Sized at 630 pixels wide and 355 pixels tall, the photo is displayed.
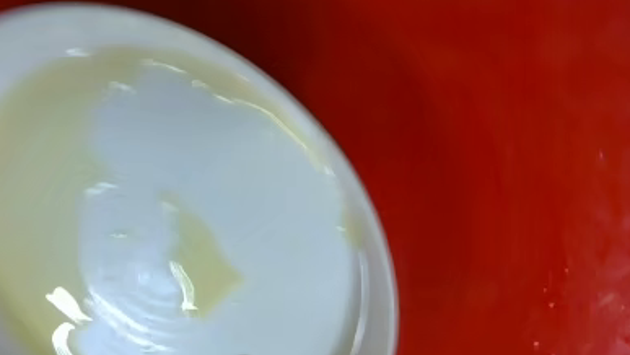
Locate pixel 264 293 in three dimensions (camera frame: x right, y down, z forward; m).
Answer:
(-0.018, 0.043, 0.198)

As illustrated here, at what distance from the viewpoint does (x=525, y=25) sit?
149 millimetres

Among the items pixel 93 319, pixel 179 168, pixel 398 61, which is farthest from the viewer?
pixel 93 319

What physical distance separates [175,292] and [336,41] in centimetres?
11.3

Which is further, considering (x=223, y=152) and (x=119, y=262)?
(x=119, y=262)

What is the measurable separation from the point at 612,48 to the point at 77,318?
220mm

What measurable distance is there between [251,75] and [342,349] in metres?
0.103

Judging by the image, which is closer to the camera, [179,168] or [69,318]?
[179,168]

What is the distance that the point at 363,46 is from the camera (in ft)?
0.538

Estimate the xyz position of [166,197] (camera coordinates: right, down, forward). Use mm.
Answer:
(-52, 7, 196)

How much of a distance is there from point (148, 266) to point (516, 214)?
13.6cm

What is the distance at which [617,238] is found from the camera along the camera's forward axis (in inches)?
6.23

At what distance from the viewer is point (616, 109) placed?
0.485 ft

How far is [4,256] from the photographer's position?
226 millimetres

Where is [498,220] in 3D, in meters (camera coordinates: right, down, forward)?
(0.061, 0.014, 0.168)

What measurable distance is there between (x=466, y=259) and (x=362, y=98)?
0.065 metres

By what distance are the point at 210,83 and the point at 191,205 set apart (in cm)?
4.5

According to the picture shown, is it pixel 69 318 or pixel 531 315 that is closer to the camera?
pixel 531 315

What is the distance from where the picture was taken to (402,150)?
170 mm

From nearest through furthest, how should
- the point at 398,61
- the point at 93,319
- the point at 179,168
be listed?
the point at 398,61
the point at 179,168
the point at 93,319

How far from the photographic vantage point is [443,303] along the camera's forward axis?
0.182m

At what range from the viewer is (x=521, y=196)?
0.536ft

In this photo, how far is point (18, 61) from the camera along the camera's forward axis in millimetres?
191
